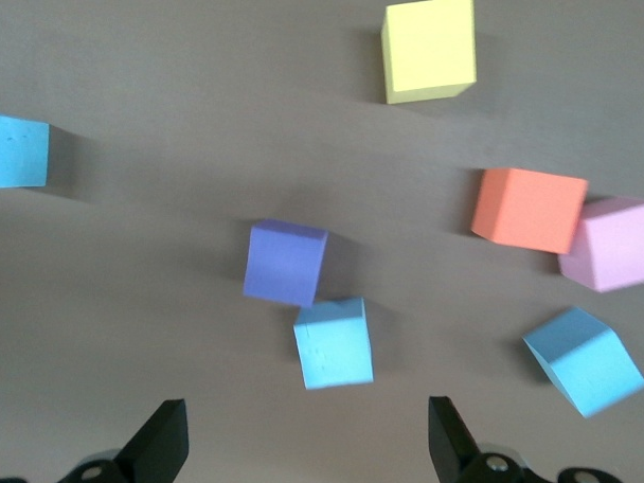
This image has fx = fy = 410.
Q: If the purple block at (621, 249) is handed over to where the yellow block at (428, 36) sits, which way does it travel in the image, left or right?
A: Left
Q: Facing the same way as the lens, would the yellow block at (428, 36) be off to your left or right?
A: Right
Q: Suppose the picture were reflected as in a mirror. Where would the purple block at (621, 249) sit relative to the gripper, right or left?
A: Left
Q: A horizontal line sweeps down the photo from the top edge. Which of the purple block at (621, 249) or the yellow block at (428, 36) does it touch first?
A: The yellow block
